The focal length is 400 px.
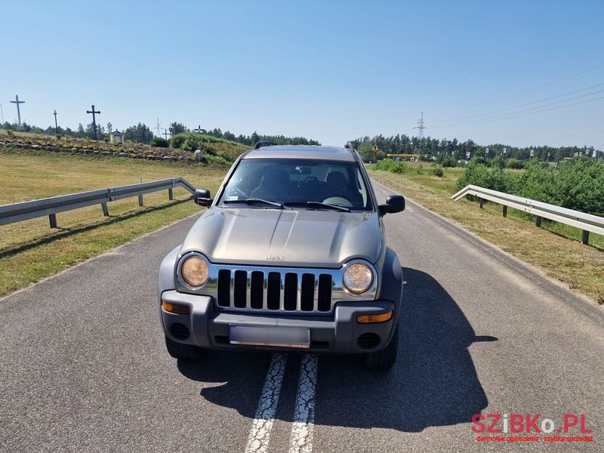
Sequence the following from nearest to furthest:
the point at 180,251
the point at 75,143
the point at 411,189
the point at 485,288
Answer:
the point at 180,251, the point at 485,288, the point at 411,189, the point at 75,143

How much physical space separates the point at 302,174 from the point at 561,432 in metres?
3.22

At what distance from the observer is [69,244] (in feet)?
25.4

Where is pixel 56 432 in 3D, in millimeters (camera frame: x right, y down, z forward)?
(-1598, 1343, 2609)

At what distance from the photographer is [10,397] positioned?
297cm

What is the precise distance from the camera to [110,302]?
490 cm

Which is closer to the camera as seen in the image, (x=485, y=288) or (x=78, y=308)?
(x=78, y=308)

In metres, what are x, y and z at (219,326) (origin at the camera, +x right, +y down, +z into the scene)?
(-0.61, 0.73, 2.94)

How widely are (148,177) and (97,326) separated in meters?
25.4

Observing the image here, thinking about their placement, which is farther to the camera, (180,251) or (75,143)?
(75,143)

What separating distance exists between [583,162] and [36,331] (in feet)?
70.4

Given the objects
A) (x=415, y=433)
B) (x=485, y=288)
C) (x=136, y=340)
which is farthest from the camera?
(x=485, y=288)

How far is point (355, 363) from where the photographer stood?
11.9 ft

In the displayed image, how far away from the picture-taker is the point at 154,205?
44.3 feet

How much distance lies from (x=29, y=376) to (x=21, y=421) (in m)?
0.65

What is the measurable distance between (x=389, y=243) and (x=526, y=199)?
557 centimetres

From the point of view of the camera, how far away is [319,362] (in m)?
3.62

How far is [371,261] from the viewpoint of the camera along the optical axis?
3.09m

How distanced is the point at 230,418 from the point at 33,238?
7172 mm

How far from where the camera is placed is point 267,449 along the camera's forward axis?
251 cm

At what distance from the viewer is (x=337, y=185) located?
445 centimetres

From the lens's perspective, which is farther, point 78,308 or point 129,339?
point 78,308

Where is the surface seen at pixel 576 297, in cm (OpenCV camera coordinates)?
(374, 97, 546)
